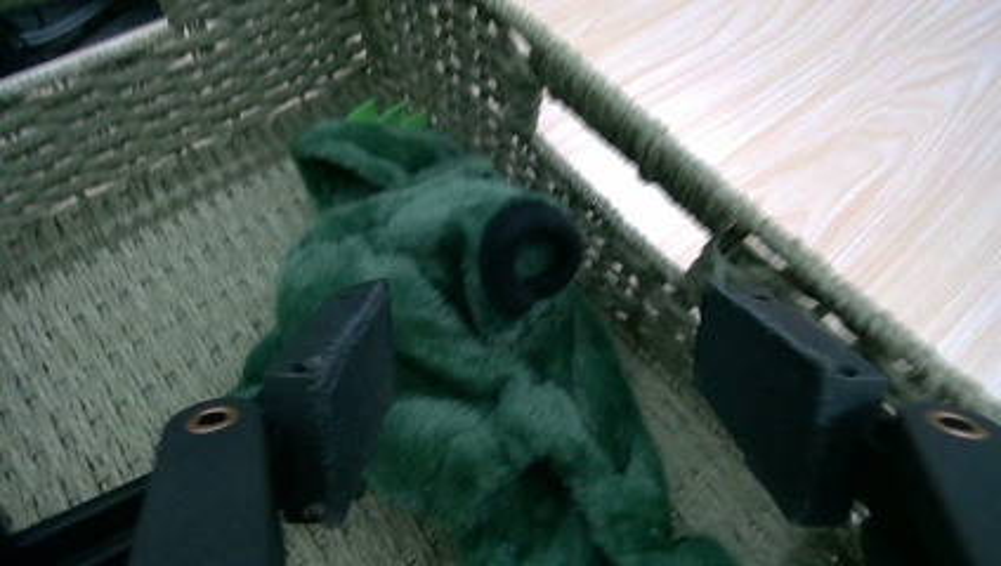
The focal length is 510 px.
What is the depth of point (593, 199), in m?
0.20
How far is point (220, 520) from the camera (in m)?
0.05
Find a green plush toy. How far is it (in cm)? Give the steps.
Location: (473, 354)
Endpoints: (399, 505), (582, 262)
Size in the image = sqrt((582 - 399)^2 + (505 - 262)^2) = 304 px
Physical size: about 10.0 cm
Distance = focal length * physical size / size in the image = 510 * 10.0 / 304 = 16.8 cm
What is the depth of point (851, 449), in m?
0.07
